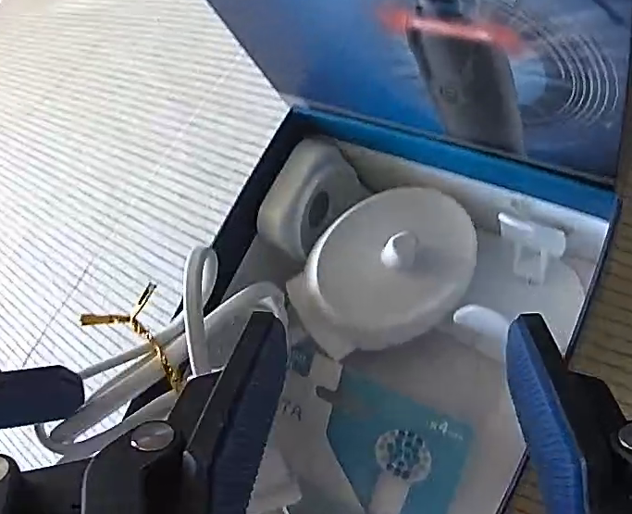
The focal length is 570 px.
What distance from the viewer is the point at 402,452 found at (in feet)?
0.57

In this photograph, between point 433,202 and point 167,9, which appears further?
point 167,9

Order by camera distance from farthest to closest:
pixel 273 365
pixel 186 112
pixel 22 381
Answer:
pixel 186 112 > pixel 22 381 > pixel 273 365

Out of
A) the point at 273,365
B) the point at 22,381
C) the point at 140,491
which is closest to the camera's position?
the point at 140,491

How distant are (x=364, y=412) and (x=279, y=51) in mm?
116

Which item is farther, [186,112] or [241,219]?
[186,112]

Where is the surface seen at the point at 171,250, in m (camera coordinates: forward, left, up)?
(0.255, 0.066, 0.002)

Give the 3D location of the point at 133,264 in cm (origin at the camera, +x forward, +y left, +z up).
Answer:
(26.1, 8.7, -0.5)

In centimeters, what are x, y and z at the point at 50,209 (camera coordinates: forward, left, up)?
(30.2, 15.4, 2.3)

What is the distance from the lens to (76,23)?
0.37 meters

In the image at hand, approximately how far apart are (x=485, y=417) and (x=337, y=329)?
0.06 metres

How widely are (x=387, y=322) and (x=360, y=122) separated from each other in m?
0.06

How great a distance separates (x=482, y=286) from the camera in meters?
0.18

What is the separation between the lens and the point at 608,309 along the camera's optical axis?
17.1 cm

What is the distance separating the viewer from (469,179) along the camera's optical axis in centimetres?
16.6

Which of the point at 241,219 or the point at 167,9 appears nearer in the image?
the point at 241,219

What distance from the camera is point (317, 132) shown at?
0.18 meters

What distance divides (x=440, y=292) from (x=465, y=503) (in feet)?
0.23

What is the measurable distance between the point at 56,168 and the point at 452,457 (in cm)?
27.1

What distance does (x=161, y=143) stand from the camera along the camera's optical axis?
0.28m

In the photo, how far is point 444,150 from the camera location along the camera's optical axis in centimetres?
15.6

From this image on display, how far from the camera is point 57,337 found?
0.871ft

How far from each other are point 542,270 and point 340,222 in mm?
68
